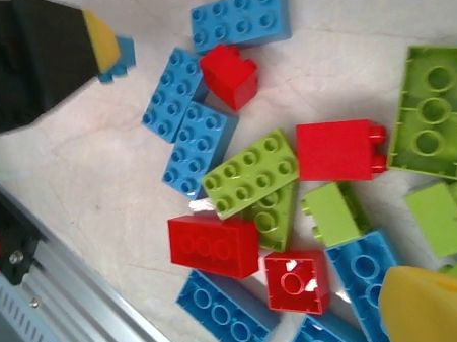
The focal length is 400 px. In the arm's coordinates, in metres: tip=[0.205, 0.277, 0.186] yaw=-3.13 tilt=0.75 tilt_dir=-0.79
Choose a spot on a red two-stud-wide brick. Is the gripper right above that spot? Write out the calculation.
Red two-stud-wide brick: pixel (214, 245)
Where the gripper would land: (327, 215)
Gap right in the image: about -0.071 m
Gap up in the image: about -0.023 m
Image right, in the arm's axes = (cos(yaw), sin(yaw)) = (cos(-3.13), sin(-3.13)) = (-1.000, -0.012)
Image up, in the arm's axes = (-sin(yaw), cos(yaw)) = (0.012, -1.000)
Move = gap right * image right + gap up * image up = -0.071 * (-1.000, -0.012) + (-0.023) * (0.012, -1.000) = (0.071, 0.024) m
Target = tip + move = (0.205, 0.277) + (0.071, 0.024) = (0.276, 0.301) m
Length of the move = sqrt(0.071^2 + 0.024^2) = 0.075 m
Lined up (within 0.02 m)? 0.075 >= 0.02, so no
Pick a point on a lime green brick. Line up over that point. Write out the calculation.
Lime green brick: pixel (265, 166)
Where the gripper would land: (327, 215)
Gap right in the image: about -0.037 m
Gap up in the image: about 0.026 m
Image right, in the arm's axes = (cos(yaw), sin(yaw)) = (cos(-3.13), sin(-3.13)) = (-1.000, -0.012)
Image up, in the arm's axes = (-sin(yaw), cos(yaw)) = (0.012, -1.000)
Move = gap right * image right + gap up * image up = -0.037 * (-1.000, -0.012) + 0.026 * (0.012, -1.000) = (0.037, -0.026) m
Target = tip + move = (0.205, 0.277) + (0.037, -0.026) = (0.242, 0.251) m
Length of the move = sqrt(0.037^2 + (-0.026)^2) = 0.045 m
Lined up before the move (within 0.02 m)? 0.045 >= 0.02, so no
